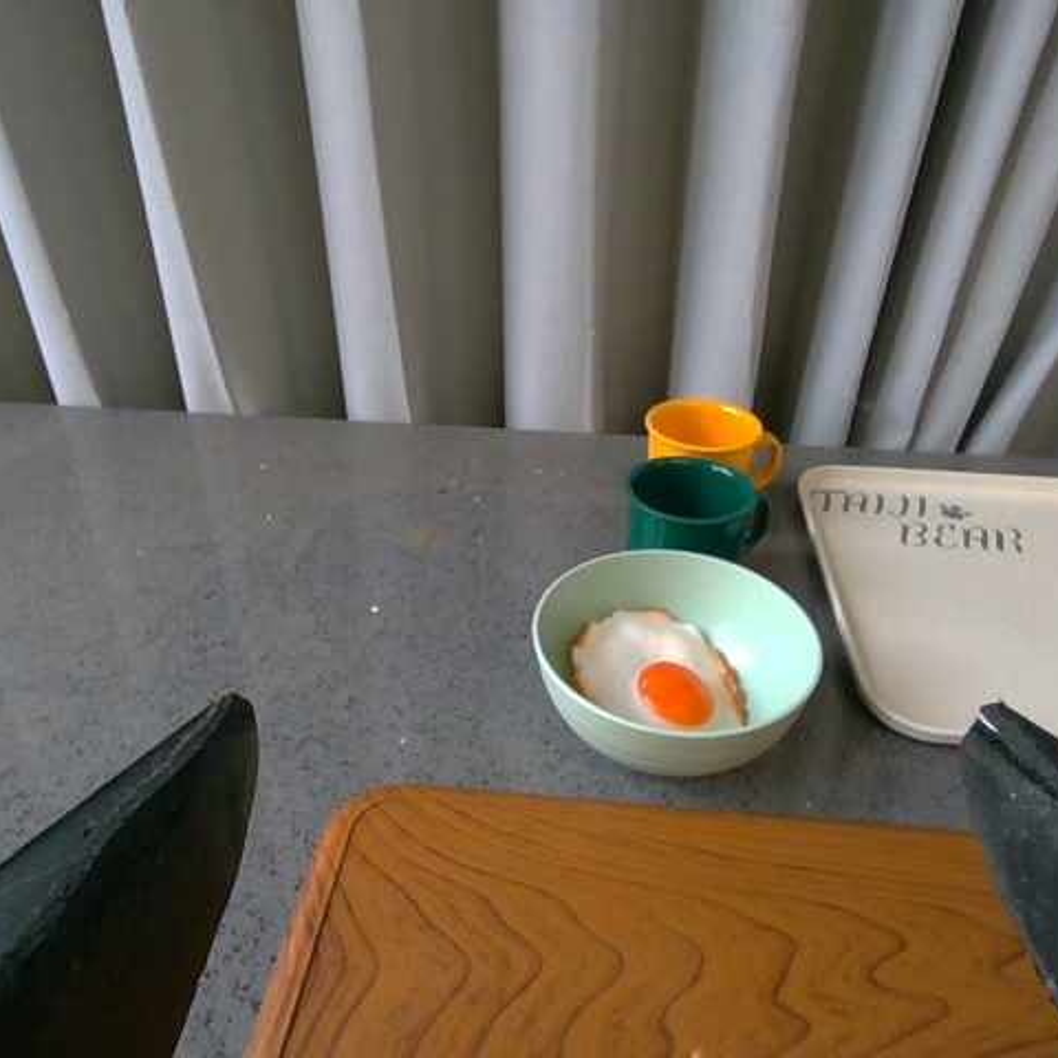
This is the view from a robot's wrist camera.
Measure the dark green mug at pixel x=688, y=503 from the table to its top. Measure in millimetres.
It's 64mm tall.
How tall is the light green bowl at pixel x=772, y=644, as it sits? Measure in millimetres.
It's 55mm tall.
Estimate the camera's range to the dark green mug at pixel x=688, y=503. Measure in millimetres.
The depth is 525mm.
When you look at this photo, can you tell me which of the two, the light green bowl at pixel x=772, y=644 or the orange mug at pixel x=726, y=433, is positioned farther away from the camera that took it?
The orange mug lies farther out.
